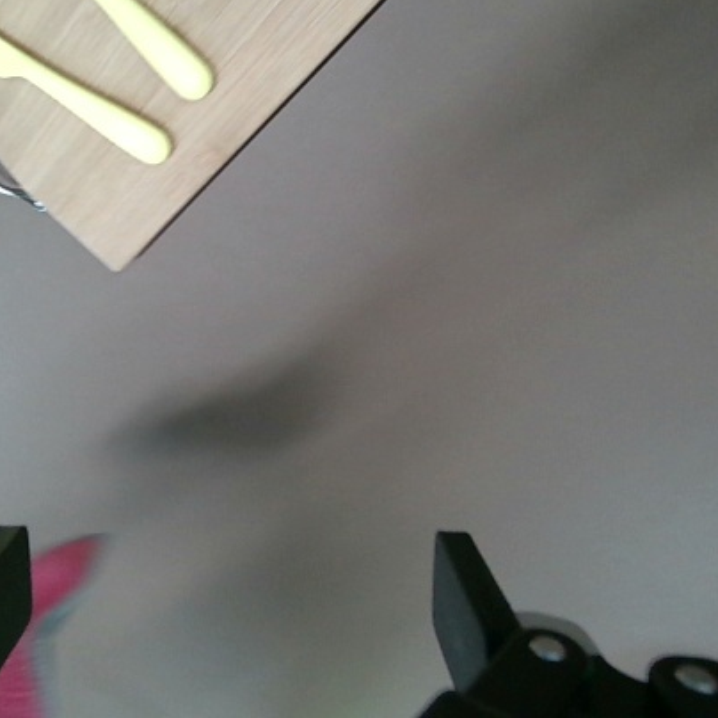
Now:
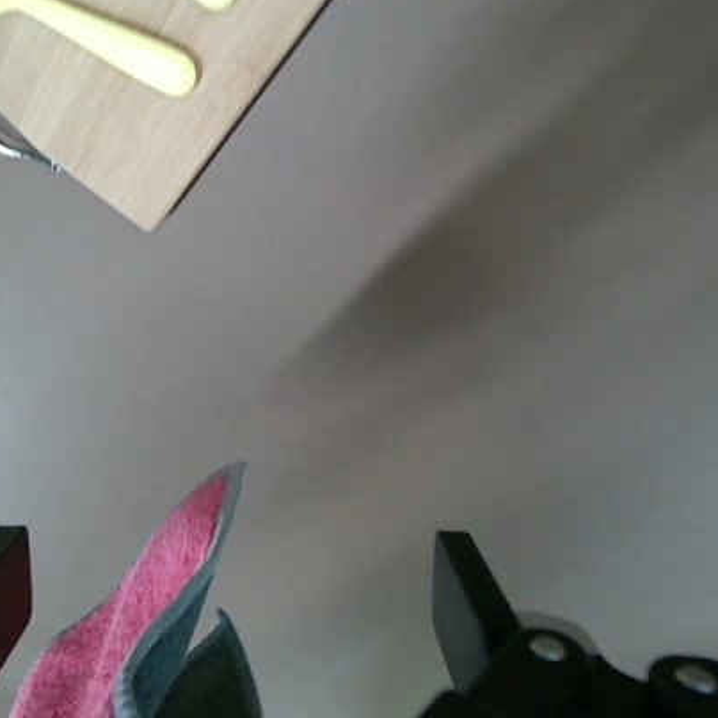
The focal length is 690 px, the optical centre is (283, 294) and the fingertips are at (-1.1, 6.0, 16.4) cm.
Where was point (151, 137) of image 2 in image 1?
[126, 195]
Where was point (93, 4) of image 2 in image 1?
[87, 81]
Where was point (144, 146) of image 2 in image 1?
[119, 201]
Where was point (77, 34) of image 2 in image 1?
[71, 103]
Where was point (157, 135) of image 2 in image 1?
[131, 194]
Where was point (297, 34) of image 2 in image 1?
[257, 127]
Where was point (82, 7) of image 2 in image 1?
[78, 83]
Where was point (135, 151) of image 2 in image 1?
[111, 204]
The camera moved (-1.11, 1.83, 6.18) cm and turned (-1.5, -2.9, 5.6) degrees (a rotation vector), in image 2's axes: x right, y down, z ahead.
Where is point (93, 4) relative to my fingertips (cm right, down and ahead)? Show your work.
In image 1: (87, 81)
Lens distortion: small
Corrected for the turn = (87, 81) rotated by (1.5, 2.9, -5.6) degrees = (102, 83)
Shift in y = 83 - 4 = 79 px
Pixels from centre = 83 - 294 = -211 px
Depth = (focal length * move down - pixels from centre * move ahead) / shift = (690 * 1.83 - (-211) * 6.18) / 79 = (1262.7 - (-1303.98)) / 79 = 2566.68 / 79 = 32.5 cm
Right of the camera = (x - centre x) * depth / focal length = (93 - 283) * 32.5 / 690 = -8.9 cm
Down from the camera = (y - centre y) * depth / focal length = (4 - 294) * 32.5 / 690 = -13.7 cm
Offset = (right, down, depth) - fingertips = (-8.9, -13.7, 32.5) - (-1.1, 6.0, 16.4) = (-7.8, -19.7, 16.1) cm
If I closed now, would that point be between the fingertips? no
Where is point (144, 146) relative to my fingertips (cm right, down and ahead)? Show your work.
In image 1: (119, 201)
Lens distortion: small
Corrected for the turn = (119, 201) rotated by (1.5, 2.9, -5.6) degrees = (146, 198)
Shift in y = 198 - 146 = 52 px
Pixels from centre = 198 - 294 = -96 px
Depth = (focal length * move down - pixels from centre * move ahead) / shift = (690 * 1.83 - (-96) * 6.18) / 52 = (1262.7 - (-593.28)) / 52 = 1855.98 / 52 = 35.7 cm
Right of the camera = (x - centre x) * depth / focal length = (144 - 283) * 35.7 / 690 = -7.2 cm
Down from the camera = (y - centre y) * depth / focal length = (146 - 294) * 35.7 / 690 = -7.7 cm
Offset = (right, down, depth) - fingertips = (-7.2, -7.7, 35.7) - (-1.1, 6.0, 16.4) = (-6.1, -13.7, 19.3) cm
If I closed now, would that point be between the fingertips? no
